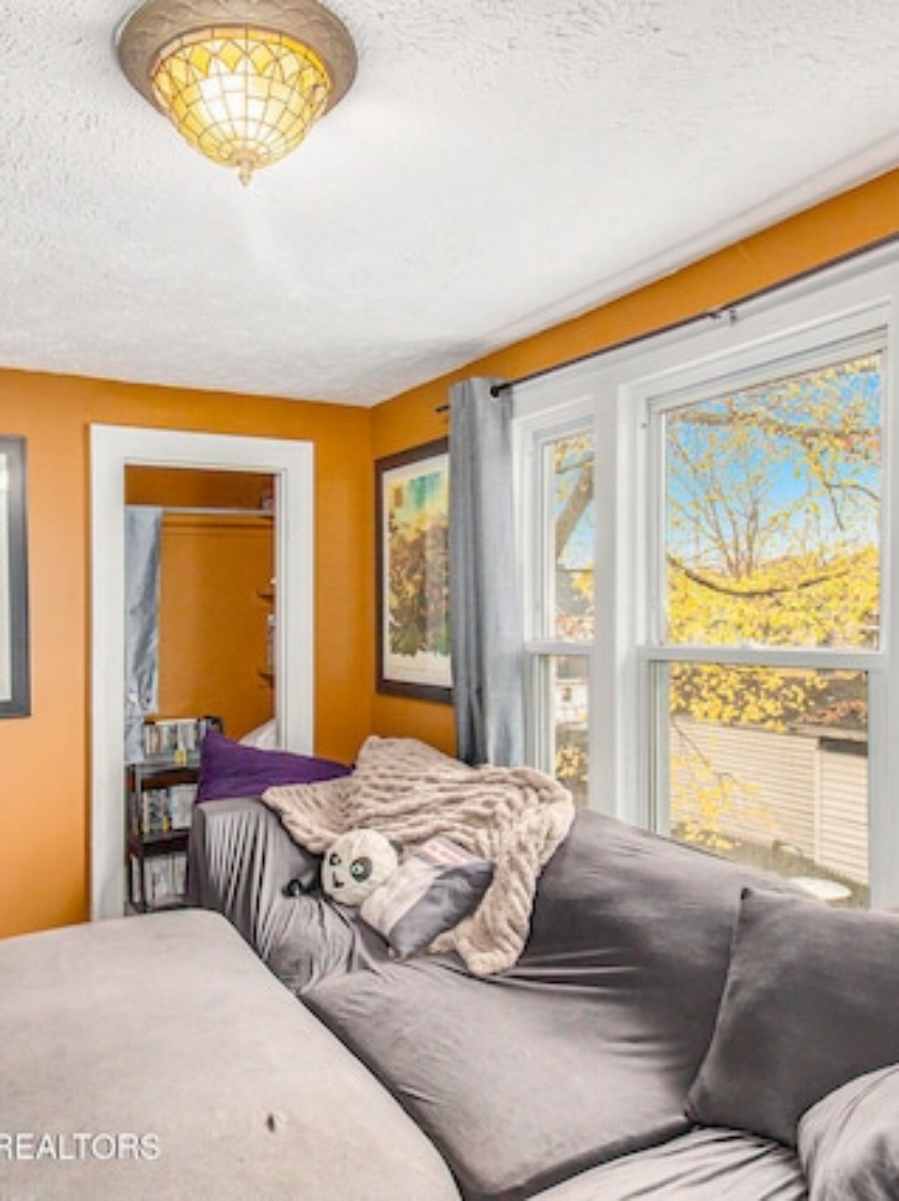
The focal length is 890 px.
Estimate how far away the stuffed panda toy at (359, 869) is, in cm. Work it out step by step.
Endpoints: (386, 836), (326, 896)
Actual span ≈ 26.3 cm
Apparent span = √((386 − 326)² + (896 − 836)²) = 85 px
Depth = focal length × actual span ÷ apparent span = 890 × 26.3 ÷ 85 = 275.4 cm
